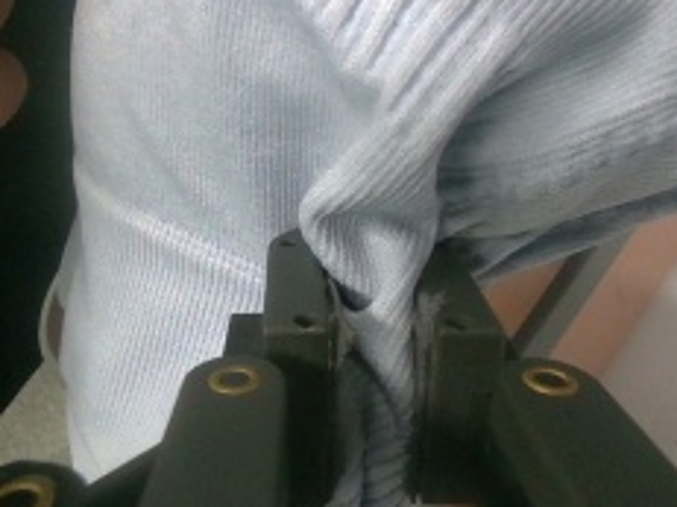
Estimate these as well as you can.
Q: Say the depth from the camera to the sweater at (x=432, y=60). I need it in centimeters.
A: Maybe 7.8 cm.
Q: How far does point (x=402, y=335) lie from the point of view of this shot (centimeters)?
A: It's 8.9 cm away.
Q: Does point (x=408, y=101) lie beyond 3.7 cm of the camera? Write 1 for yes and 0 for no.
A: 1
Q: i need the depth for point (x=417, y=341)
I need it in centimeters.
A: Looks like 8.7 cm.
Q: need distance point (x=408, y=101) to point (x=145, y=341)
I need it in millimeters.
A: Around 63 mm, point to point.
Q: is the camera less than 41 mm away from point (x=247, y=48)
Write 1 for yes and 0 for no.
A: 0
